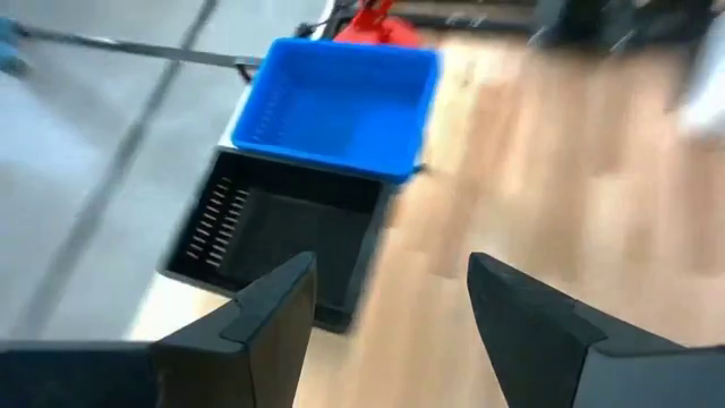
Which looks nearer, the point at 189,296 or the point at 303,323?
the point at 303,323

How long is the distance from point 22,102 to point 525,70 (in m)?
2.454

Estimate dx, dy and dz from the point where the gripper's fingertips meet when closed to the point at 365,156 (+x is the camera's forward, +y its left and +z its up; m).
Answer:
(0.192, 0.010, 0.060)

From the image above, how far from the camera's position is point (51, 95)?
1.858m

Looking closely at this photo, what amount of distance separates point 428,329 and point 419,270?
69 mm

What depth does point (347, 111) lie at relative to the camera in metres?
0.333

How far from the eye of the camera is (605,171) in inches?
17.36

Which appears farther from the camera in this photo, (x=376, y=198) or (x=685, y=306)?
(x=685, y=306)

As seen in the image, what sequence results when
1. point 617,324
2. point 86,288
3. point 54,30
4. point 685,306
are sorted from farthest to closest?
point 54,30, point 86,288, point 685,306, point 617,324

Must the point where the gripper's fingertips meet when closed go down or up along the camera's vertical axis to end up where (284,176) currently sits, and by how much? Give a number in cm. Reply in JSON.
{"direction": "up", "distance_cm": 4.4}

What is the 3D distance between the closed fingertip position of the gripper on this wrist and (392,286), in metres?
0.348

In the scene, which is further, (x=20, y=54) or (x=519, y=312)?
(x=20, y=54)

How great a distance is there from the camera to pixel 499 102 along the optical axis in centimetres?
50.1

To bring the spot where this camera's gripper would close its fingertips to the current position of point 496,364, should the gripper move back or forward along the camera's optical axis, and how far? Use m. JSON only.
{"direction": "back", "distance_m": 0.022}

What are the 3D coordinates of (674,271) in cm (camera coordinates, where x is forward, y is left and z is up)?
(39.1, -33.4, -7.0)

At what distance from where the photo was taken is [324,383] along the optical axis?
42.7cm

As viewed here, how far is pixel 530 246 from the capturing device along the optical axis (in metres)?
0.431

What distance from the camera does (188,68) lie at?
1.715 m

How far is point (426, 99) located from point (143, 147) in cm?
168.7

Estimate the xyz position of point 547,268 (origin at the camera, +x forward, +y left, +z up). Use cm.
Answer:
(41.9, -21.0, -7.0)

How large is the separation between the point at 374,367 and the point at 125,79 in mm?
1977

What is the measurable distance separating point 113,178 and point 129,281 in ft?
1.618

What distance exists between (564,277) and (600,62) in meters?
0.299

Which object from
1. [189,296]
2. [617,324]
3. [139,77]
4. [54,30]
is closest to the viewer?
[617,324]

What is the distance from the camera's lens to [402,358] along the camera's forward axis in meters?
0.419

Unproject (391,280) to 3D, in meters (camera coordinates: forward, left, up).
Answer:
(0.451, -0.033, -0.090)

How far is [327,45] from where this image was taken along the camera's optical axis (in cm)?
30.9
